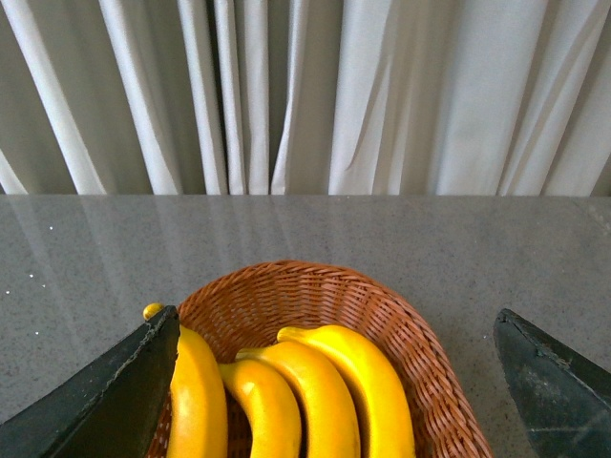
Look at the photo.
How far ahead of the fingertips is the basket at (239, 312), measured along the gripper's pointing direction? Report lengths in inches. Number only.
8.4
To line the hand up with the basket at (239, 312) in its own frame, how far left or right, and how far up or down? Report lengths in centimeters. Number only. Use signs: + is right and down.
[-7.5, 18.9]
